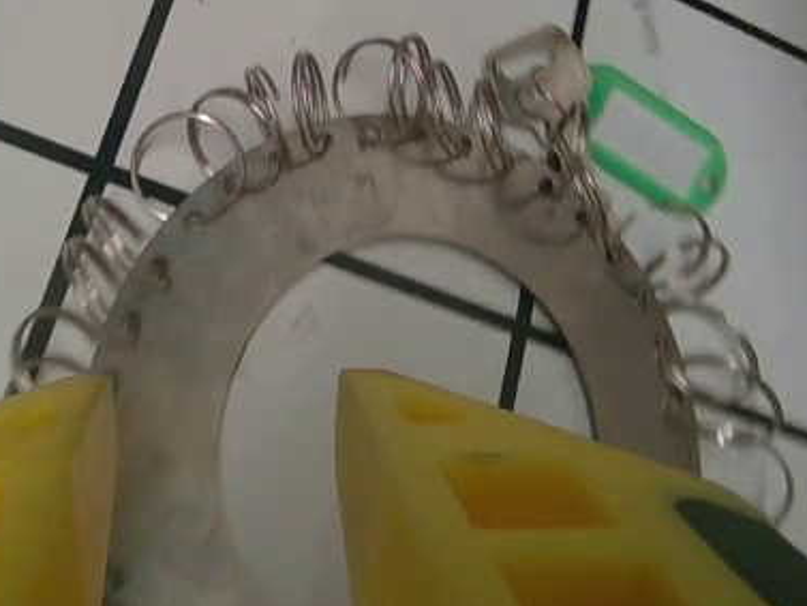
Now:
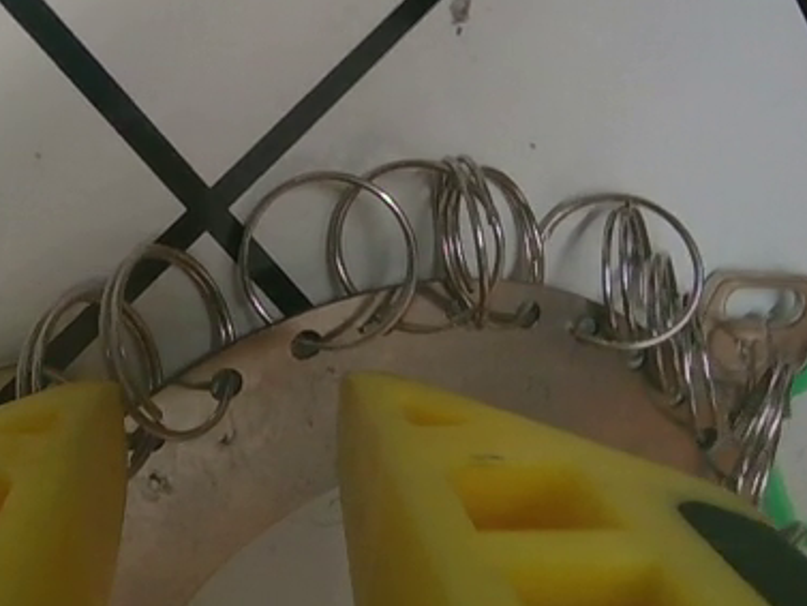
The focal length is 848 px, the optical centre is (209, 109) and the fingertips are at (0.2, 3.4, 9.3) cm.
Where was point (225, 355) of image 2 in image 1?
[150, 250]
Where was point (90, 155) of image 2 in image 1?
[16, 170]
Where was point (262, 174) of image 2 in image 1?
[123, 136]
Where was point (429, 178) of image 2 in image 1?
[231, 93]
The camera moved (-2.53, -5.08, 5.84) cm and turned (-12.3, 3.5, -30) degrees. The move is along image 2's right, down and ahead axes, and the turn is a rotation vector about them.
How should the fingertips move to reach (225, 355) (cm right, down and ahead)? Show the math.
Same point in image 1: (150, 250)
Lens distortion: small
Without the rotation = (150, 250) rotated by (12.3, -3.5, 30) degrees = (84, 13)
Disparity in y = 13 − 355 = -342 px
Pixels from centre = 13 − 109 = -96 px
Depth = (focal length × move down − pixels from centre × move ahead) ÷ disparity = (848 × (-5.08) − (-96) × 5.84) ÷ (-342) = (-4307.84 − (-560.64)) ÷ (-342) = -3747.2 ÷ (-342) = 11.0 cm
Right of the camera = (x − centre x) × depth ÷ focal length = (225 − 209) × 11.0 ÷ 848 = 0.2 cm
Down from the camera = (y − centre y) × depth ÷ focal length = (355 − 109) × 11.0 ÷ 848 = 3.2 cm
Offset = (right, down, depth) − fingertips = (0.2, 3.2, 11.0) − (0.2, 3.4, 9.3) = (0.0, -0.2, 1.7) cm
Between the fingers? no
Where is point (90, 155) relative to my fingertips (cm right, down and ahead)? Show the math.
Same point in image 1: (16, 170)
Lens distortion: small
Without the rotation = (16, 170) rotated by (12.3, -3.5, 30) degrees = (1, -128)
Disparity in y = -128 − 155 = -283 px
Pixels from centre = -128 − 109 = -237 px
Depth = (focal length × move down − pixels from centre × move ahead) ÷ disparity = (848 × (-5.08) − (-237) × 5.84) ÷ (-283) = (-4307.84 − (-1384.08)) ÷ (-283) = -2923.76 ÷ (-283) = 10.3 cm
Right of the camera = (x − centre x) × depth ÷ focal length = (90 − 209) × 10.3 ÷ 848 = -1.4 cm
Down from the camera = (y − centre y) × depth ÷ focal length = (155 − 109) × 10.3 ÷ 848 = 0.6 cm
Offset = (right, down, depth) − fingertips = (-1.4, 0.6, 10.3) − (0.2, 3.4, 9.3) = (-1.6, -2.8, 1.0) cm
Between the fingers? no
